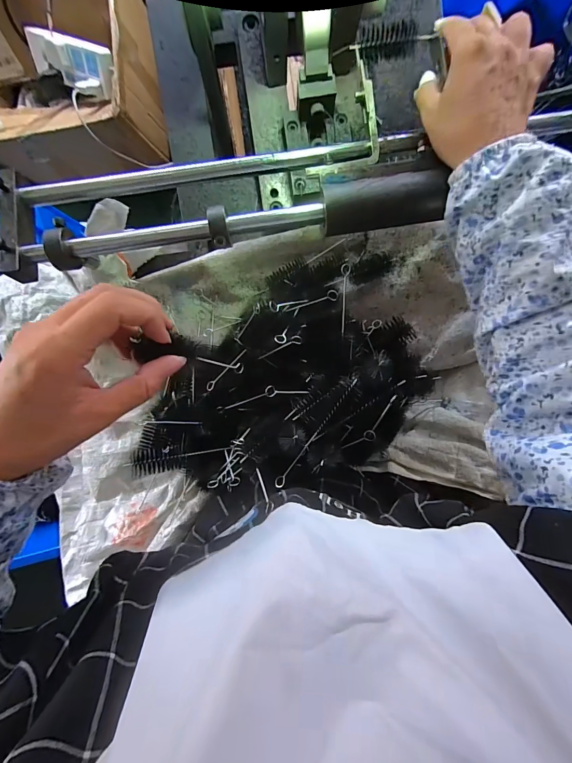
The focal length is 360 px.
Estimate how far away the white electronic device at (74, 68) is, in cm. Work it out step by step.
Endpoints: (24, 27), (110, 99)
Actual span ≈ 23.4 cm
Span in pixels = √((110 − 24)² + (99 − 27)²) = 112 px
Distance from the camera = focal length × actual span / span in pixels = 360 × 23.4 / 112 = 75.2 cm
